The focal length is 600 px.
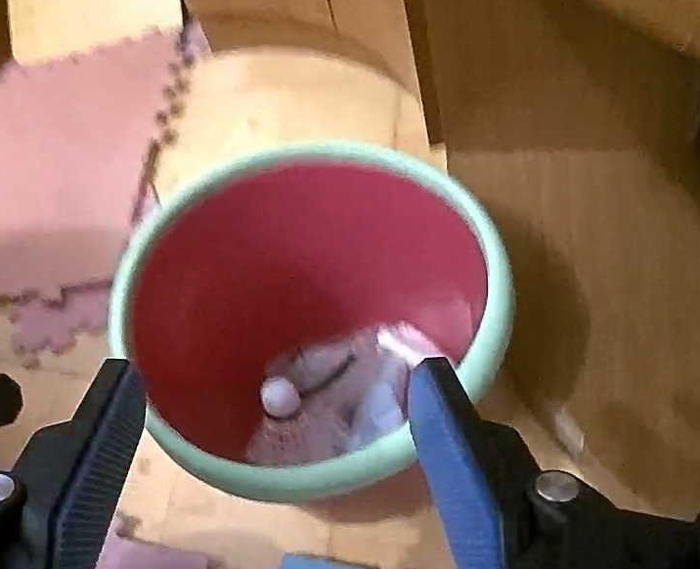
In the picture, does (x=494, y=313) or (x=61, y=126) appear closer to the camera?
(x=494, y=313)

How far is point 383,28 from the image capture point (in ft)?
2.059

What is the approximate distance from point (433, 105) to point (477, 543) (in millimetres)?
479

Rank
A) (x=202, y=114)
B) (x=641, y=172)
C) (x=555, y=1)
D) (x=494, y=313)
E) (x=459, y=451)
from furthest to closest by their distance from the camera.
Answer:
(x=202, y=114)
(x=641, y=172)
(x=555, y=1)
(x=494, y=313)
(x=459, y=451)

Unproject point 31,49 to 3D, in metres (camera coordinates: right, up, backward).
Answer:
(-0.651, 0.476, -1.037)

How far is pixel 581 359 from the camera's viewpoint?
41.2 centimetres

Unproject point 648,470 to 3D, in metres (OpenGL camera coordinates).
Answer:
(0.205, -0.130, -0.359)

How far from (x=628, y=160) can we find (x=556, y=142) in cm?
7.0

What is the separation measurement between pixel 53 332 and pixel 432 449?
67.6 cm

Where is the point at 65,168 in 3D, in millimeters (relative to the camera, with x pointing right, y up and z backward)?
(-431, 171, -826)

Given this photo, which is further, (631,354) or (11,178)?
(11,178)

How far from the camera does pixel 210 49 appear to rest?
0.932m

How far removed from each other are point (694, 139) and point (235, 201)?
40.9 centimetres

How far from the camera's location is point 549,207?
48.7 centimetres

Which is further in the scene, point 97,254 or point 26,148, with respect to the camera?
point 26,148

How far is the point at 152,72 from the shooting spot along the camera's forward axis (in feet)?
2.986

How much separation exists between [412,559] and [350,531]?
2.37 inches

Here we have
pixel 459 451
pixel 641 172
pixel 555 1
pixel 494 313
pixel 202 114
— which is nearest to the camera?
pixel 459 451

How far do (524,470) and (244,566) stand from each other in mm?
472

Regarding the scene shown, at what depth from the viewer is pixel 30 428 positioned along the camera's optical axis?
0.605 meters

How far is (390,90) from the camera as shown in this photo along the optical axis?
2.588ft

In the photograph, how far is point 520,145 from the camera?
52.1cm

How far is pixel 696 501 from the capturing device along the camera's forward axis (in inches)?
13.34
